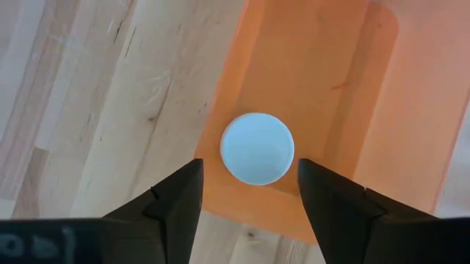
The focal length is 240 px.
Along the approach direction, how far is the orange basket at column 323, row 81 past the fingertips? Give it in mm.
It's 97 mm.
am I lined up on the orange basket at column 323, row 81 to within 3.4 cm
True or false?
false
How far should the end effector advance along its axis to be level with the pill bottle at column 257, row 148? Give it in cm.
1.2 cm along the approach axis.
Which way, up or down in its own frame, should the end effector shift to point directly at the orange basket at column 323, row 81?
Move up.
